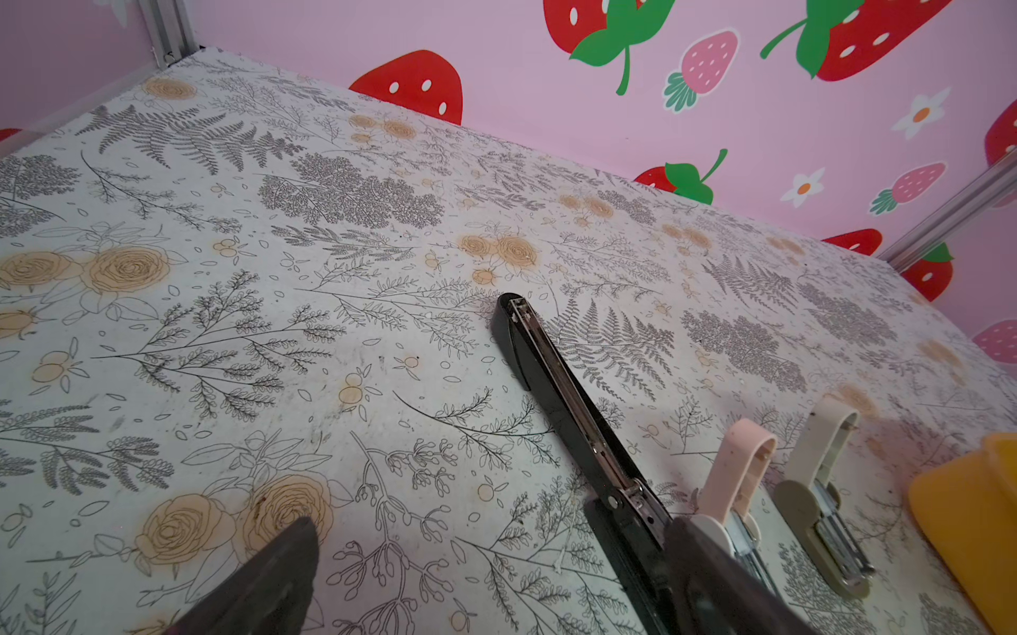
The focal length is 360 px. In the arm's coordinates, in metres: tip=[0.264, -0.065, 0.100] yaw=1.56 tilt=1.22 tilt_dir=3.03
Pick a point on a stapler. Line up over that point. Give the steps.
Stapler: at (806, 497)
Where the gripper would land: (434, 599)
Offset right in the picture ≈ 0.233 m
Offset up in the picture ≈ 0.054 m
Picture right, in the arm's axes = (cos(yaw), sin(yaw)) = (cos(1.56), sin(1.56)) = (0.011, 1.000)
Picture up, in the arm's axes = (-sin(yaw), cos(yaw)) = (-1.000, 0.011)
Move = offset right * picture right + offset up * picture up = 0.233 * (0.011, 1.000) + 0.054 * (-1.000, 0.011) = (-0.051, 0.234) m
New position = tip + move = (0.264, -0.065) + (-0.051, 0.234) = (0.213, 0.169) m
Distance to move = sqrt((-0.051)^2 + 0.234^2) = 0.239 m
Lined up before the move (within 0.02 m)? 0.239 >= 0.02, so no
